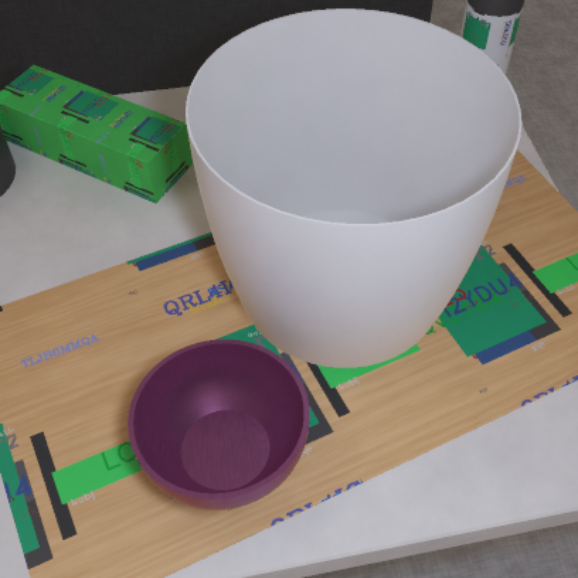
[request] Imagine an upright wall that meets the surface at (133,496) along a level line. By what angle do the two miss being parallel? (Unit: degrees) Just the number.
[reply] 90
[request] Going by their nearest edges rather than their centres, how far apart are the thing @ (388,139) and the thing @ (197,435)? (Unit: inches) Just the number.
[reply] 1
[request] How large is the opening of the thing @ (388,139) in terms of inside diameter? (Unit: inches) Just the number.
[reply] 9
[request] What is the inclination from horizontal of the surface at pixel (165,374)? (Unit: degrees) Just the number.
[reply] 84
